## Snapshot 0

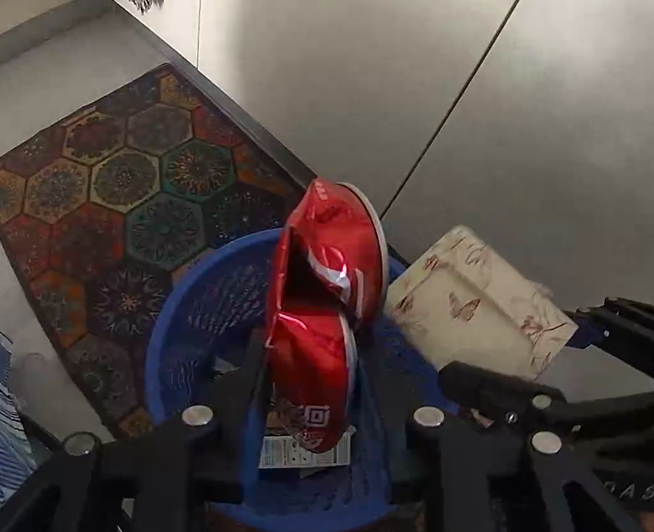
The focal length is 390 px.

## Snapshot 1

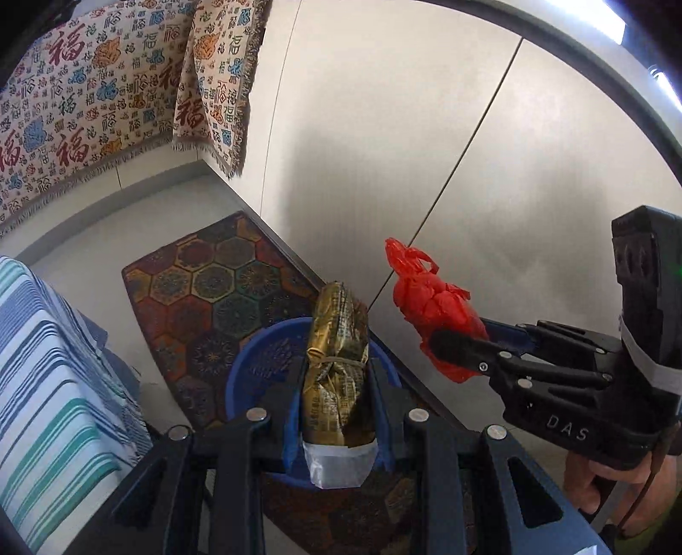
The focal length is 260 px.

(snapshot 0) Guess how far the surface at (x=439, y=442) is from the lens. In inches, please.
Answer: Around 2.7 inches.
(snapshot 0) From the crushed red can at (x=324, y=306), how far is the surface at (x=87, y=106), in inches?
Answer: Close to 29.5 inches.
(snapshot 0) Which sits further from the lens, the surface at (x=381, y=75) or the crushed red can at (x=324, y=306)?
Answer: The surface at (x=381, y=75).
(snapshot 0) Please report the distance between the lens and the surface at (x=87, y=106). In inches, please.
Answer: 23.9 inches.
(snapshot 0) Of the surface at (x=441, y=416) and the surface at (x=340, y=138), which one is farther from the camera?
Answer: That's the surface at (x=340, y=138).
